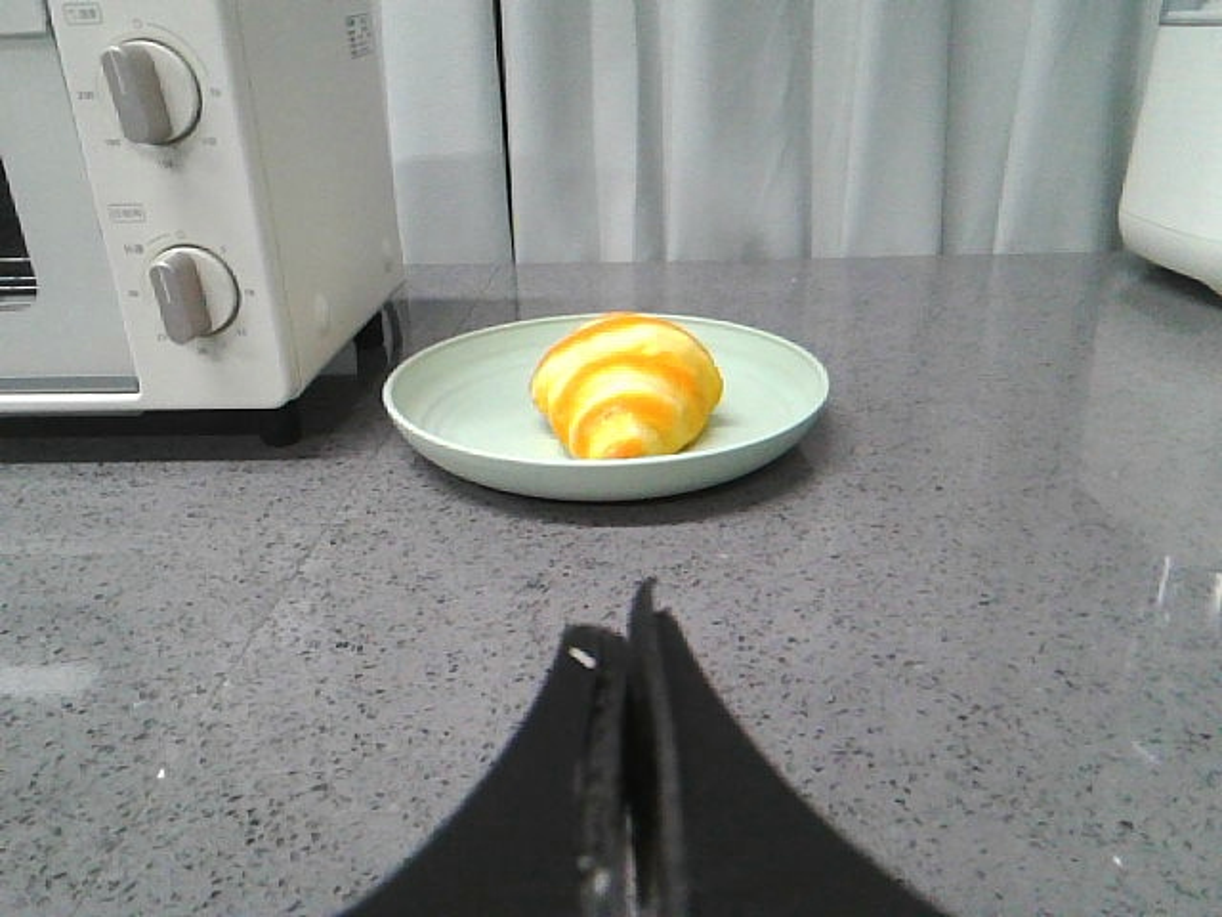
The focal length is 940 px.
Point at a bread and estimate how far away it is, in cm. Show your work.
Position in the image: (631, 386)
Edge pixels: (558, 436), (700, 342)
Size in the image = sqrt((700 - 558)**2 + (436 - 342)**2) = 170 px
True size ~ 7.4 cm
Depth = focal length * true size / size in the image = 940 * 7.4 / 170 = 40.9 cm
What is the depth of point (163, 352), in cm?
38.4
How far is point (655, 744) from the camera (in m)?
0.08
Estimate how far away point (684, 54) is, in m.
0.67
